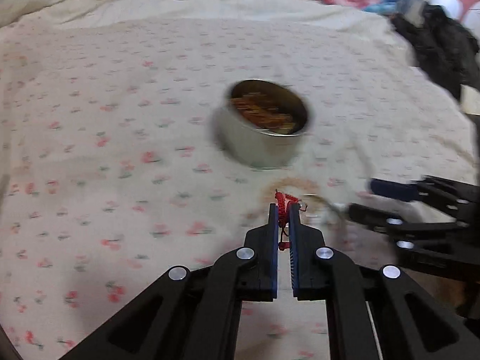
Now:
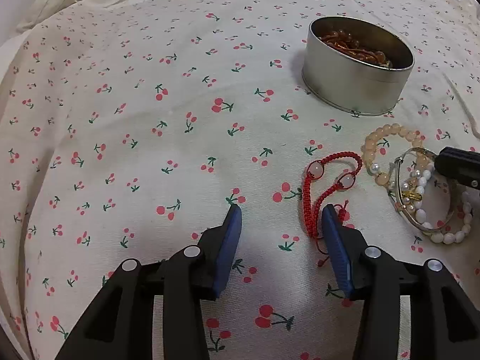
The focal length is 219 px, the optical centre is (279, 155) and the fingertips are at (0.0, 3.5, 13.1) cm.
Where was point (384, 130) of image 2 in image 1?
[278, 182]
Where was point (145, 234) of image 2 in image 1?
[94, 261]
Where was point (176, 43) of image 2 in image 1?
[116, 90]
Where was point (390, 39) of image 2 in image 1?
[295, 101]
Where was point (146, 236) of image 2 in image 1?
[94, 262]
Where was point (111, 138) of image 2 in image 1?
[61, 175]
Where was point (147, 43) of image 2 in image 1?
[91, 85]
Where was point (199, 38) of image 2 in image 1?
[136, 88]
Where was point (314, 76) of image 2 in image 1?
[226, 135]
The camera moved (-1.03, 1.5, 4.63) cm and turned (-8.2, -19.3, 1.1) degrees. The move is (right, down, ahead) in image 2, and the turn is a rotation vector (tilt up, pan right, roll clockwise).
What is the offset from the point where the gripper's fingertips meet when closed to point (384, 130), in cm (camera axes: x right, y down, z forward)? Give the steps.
In image 1: (278, 182)
Lens distortion: too large to triangulate
Depth by eye ≈ 16.1 cm
Right of the camera ≈ 8.5 cm
Down from the camera ≈ -2.0 cm
Offset = (right, down, depth) − fingertips = (8.5, -2.0, 16.1) − (0.0, 3.5, 13.1) = (8.5, -5.5, 3.0) cm
Between the fingers? no
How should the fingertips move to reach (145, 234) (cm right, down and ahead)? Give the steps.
In image 1: (94, 261)
Lens distortion: too large to triangulate
Depth by eye ≈ 11.2 cm
Right of the camera ≈ -8.4 cm
Down from the camera ≈ 4.9 cm
Offset = (right, down, depth) − fingertips = (-8.4, 4.9, 11.2) − (0.0, 3.5, 13.1) = (-8.4, 1.4, -1.9) cm
Between the fingers? no
